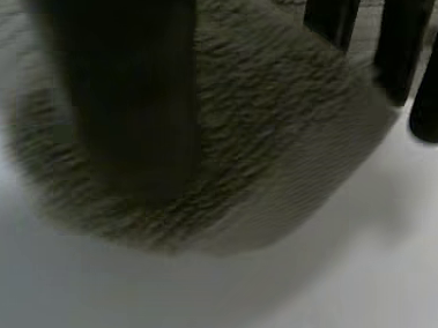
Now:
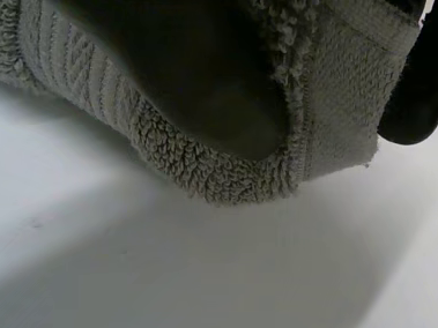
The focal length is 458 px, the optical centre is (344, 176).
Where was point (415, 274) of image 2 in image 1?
out of view
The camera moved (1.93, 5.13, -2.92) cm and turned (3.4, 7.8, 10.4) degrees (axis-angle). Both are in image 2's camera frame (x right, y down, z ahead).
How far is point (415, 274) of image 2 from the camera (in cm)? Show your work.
Same point in image 1: out of view, so can't triangulate
Depth ≈ 20.2 cm
